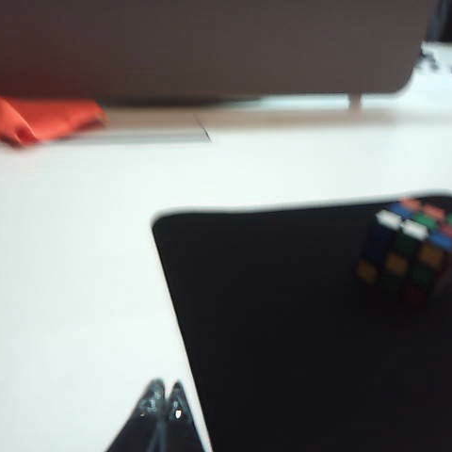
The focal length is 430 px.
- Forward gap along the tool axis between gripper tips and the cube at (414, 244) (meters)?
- 0.205 meters
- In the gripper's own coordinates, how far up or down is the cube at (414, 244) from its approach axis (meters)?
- down by 0.084 meters
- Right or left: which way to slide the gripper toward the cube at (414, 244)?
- right
